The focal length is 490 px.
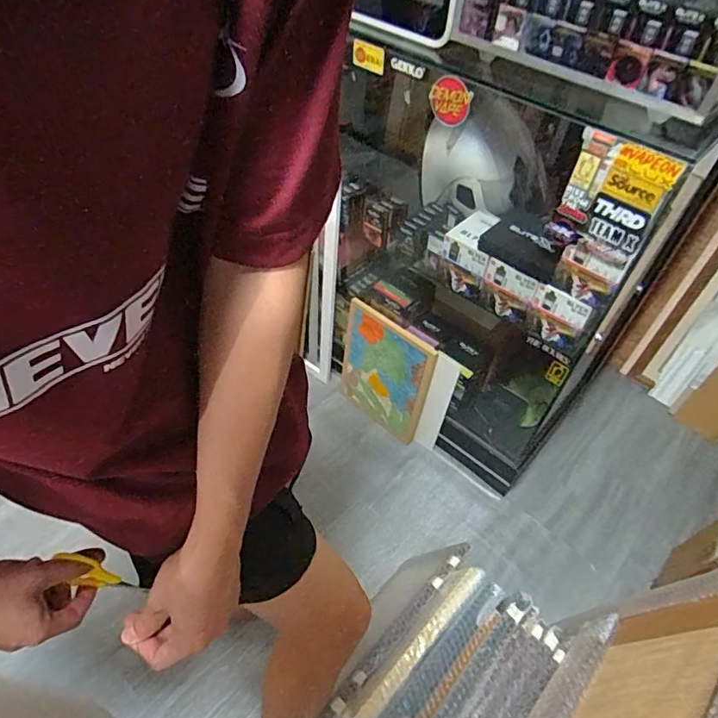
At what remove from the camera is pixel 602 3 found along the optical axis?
675 mm

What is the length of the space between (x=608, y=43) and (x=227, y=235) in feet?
2.190

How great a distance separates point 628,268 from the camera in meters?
0.796

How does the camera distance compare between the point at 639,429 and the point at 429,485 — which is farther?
the point at 639,429

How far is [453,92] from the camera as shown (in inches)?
32.63

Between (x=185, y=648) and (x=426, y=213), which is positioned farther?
(x=426, y=213)

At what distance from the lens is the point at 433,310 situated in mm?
1312

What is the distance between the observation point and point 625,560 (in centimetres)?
122.5

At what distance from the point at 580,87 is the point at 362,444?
3.331ft

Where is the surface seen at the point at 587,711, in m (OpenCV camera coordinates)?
(0.297, 0.459, 0.615)

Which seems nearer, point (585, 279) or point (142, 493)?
point (142, 493)

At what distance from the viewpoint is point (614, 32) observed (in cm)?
68.0

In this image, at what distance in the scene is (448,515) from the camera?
4.216ft

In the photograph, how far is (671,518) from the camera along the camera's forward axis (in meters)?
1.360

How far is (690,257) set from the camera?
1.474 m

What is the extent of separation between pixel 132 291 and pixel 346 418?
124.5cm

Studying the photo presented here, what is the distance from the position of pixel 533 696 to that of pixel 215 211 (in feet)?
2.587

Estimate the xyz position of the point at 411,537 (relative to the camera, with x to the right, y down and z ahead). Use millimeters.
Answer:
(136, 462, 1253)

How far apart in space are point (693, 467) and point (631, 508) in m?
0.291

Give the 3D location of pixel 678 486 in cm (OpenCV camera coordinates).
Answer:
(97.2, 39.0, 146.4)

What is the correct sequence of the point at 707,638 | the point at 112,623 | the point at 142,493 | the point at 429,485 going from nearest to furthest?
the point at 142,493 < the point at 707,638 < the point at 112,623 < the point at 429,485

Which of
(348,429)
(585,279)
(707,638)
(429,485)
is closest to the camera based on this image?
(707,638)

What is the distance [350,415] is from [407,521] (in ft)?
1.202
